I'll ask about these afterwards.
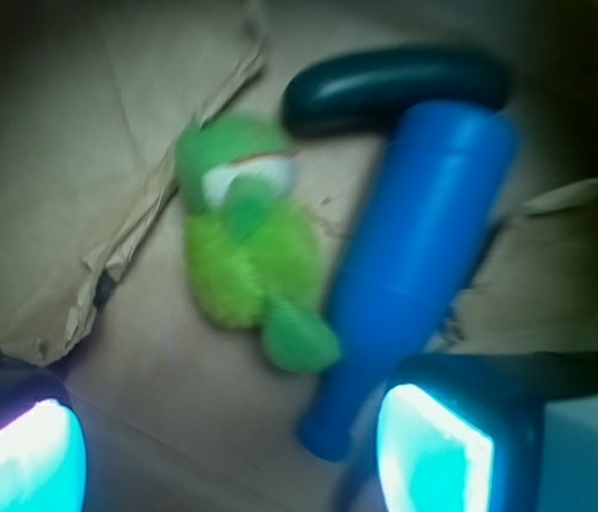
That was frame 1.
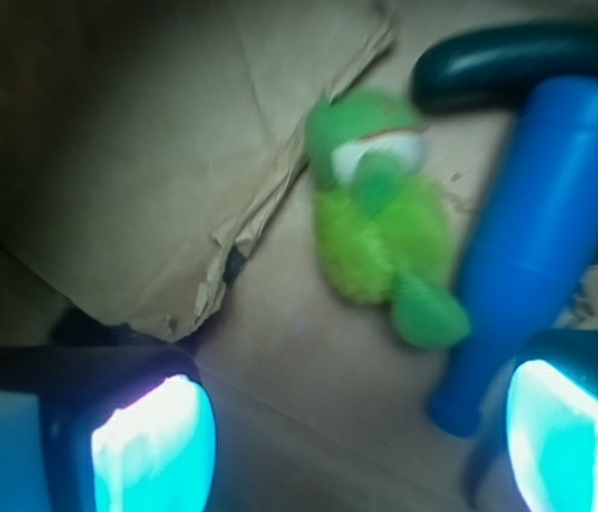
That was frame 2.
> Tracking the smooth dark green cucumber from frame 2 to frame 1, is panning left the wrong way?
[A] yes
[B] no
[B] no
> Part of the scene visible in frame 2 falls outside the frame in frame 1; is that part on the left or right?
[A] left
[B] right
[A] left
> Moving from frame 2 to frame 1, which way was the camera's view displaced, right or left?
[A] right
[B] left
[A] right
